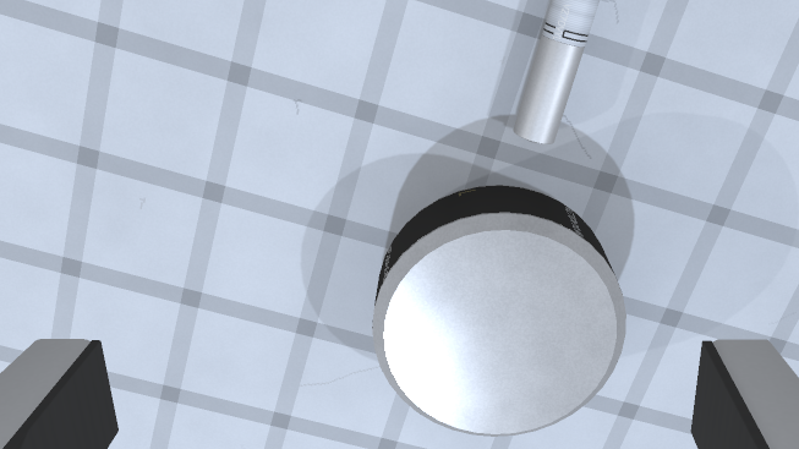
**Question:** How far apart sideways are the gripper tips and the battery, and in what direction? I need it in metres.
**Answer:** right: 0.039 metres

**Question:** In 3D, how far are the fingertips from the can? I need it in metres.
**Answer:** 0.130 metres

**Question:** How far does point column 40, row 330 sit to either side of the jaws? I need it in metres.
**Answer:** left: 0.148 metres

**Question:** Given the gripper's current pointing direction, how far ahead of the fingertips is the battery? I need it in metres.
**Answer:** 0.139 metres

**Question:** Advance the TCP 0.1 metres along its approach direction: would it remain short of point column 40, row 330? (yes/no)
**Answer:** yes

